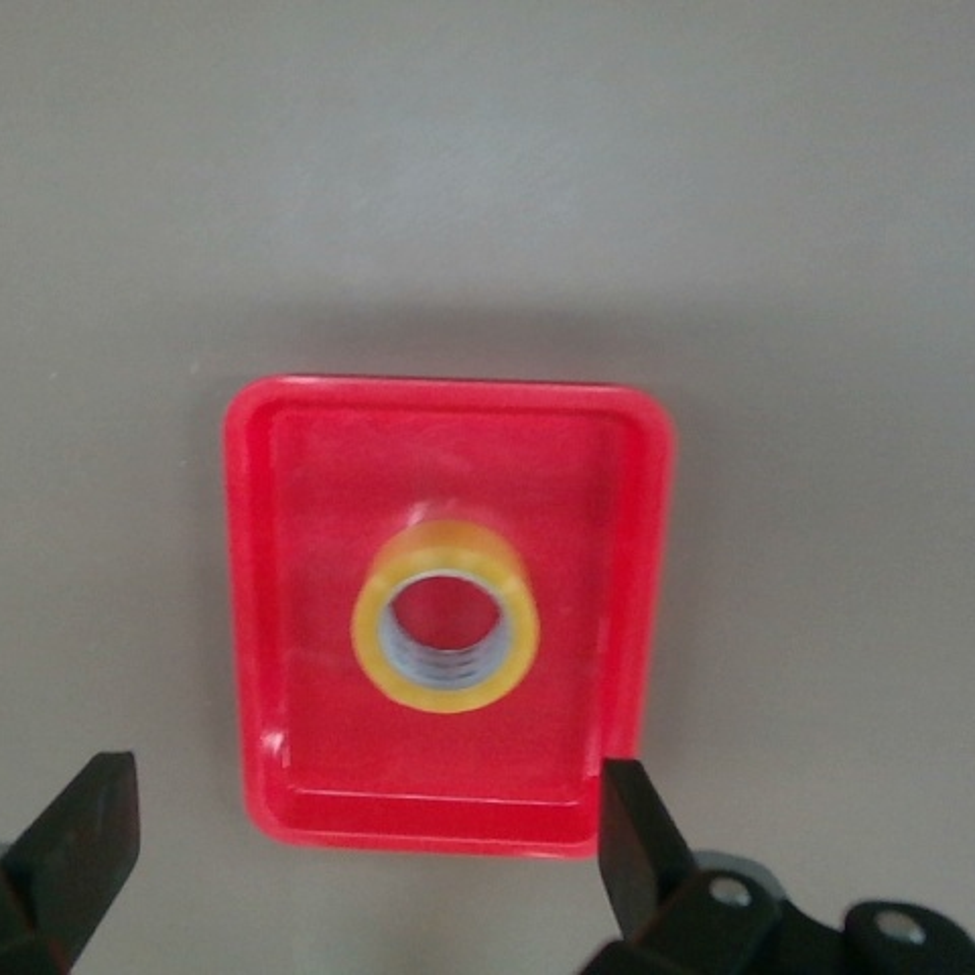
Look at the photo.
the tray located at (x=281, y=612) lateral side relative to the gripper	Left.
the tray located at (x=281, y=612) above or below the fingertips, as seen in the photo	Above.
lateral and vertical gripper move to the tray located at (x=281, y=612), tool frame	8.5 cm to the left, then 6.5 cm down.
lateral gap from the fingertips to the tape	2.6 cm to the right.
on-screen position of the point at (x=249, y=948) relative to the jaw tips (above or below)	Below.
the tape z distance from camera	53.0 cm.
